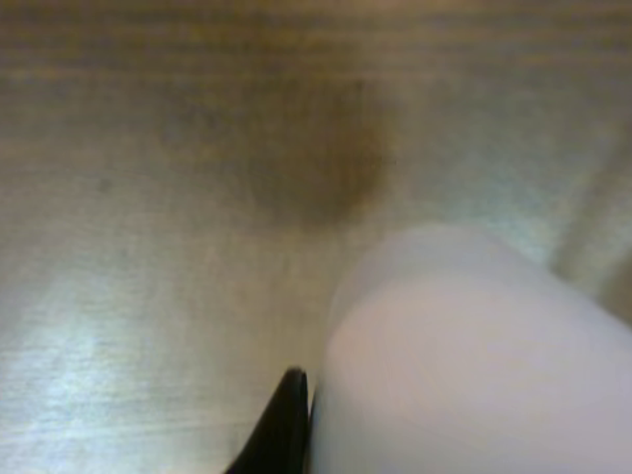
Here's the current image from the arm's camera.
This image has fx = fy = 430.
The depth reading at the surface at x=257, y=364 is 177 mm.
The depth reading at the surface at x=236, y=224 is 149 mm.
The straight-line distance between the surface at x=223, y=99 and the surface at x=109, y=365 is 118 mm.
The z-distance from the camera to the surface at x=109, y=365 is 175 mm.
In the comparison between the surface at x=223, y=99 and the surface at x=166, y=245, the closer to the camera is the surface at x=223, y=99.
